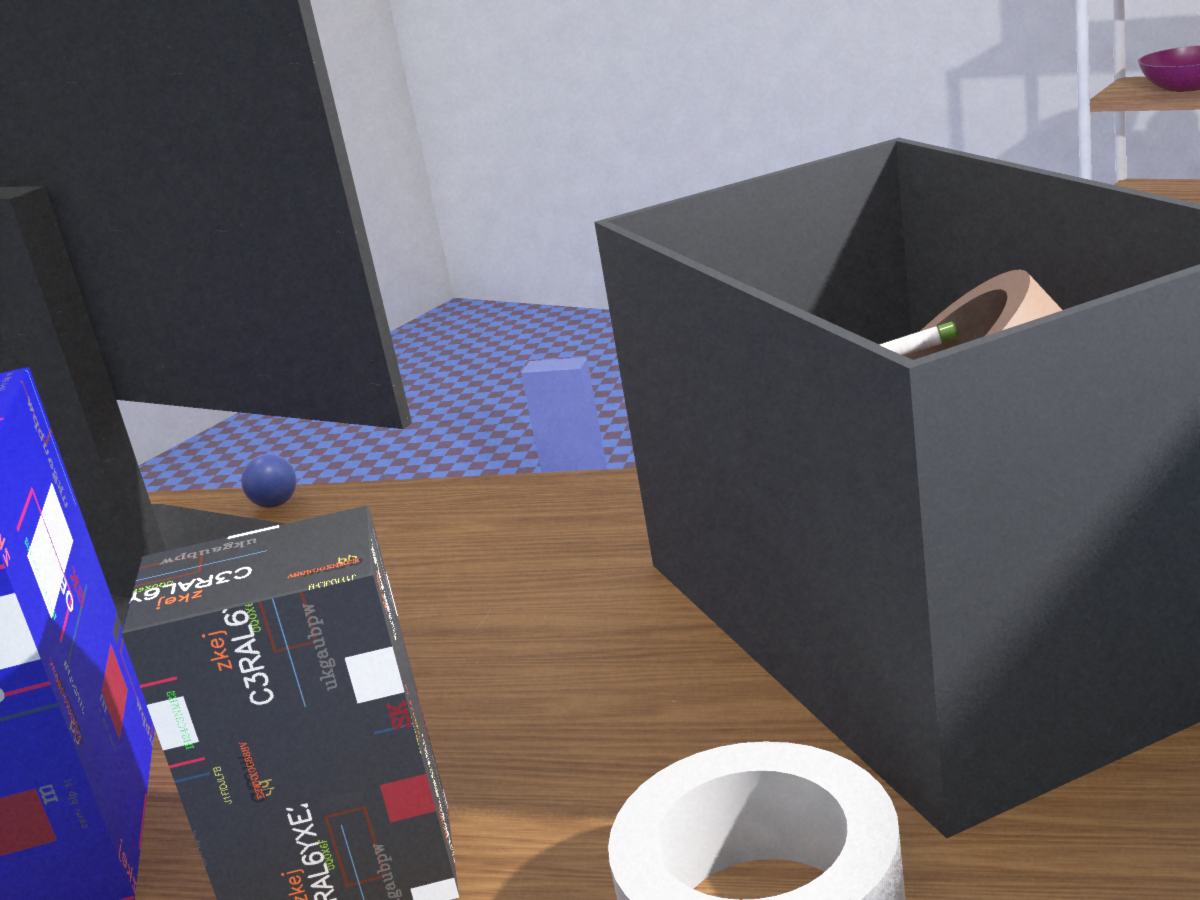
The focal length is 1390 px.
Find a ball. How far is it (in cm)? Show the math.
Position in the image: (268, 480)
Edges: (249, 462), (287, 499)
Span in the image = √((287 - 249)² + (499 - 462)²) = 53 px
Real span ≈ 3.8 cm
Depth = focal length × real span / span in the image = 1390 × 3.8 / 53 = 99.7 cm
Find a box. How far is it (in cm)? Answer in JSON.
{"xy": [292, 714], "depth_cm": 56.7}
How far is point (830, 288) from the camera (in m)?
0.839
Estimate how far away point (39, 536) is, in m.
0.644
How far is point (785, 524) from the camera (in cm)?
65.7
